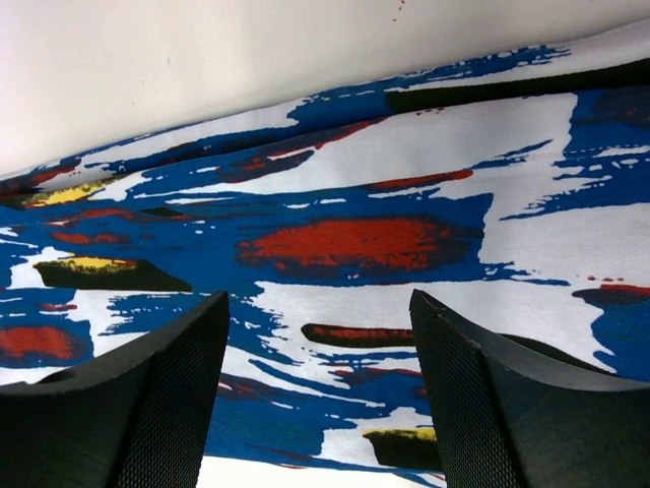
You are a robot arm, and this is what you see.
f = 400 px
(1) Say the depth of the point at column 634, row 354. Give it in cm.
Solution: 17.0
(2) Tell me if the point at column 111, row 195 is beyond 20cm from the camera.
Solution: Yes
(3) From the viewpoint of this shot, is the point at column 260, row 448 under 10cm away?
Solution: No
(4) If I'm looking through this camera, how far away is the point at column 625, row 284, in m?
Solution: 0.169
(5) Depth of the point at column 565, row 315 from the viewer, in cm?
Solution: 18.2
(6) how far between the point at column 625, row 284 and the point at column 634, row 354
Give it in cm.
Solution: 3.1
